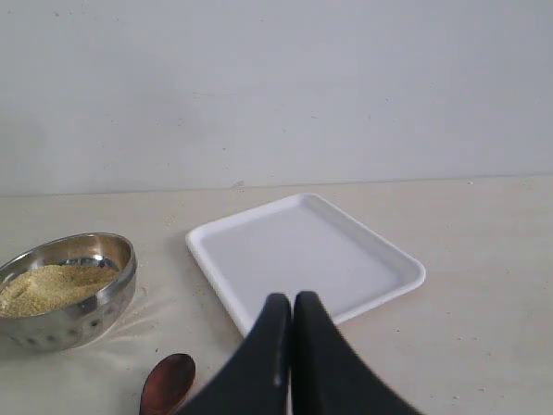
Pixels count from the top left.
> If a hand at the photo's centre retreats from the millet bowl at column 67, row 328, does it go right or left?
right
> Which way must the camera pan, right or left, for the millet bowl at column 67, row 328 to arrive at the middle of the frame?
left
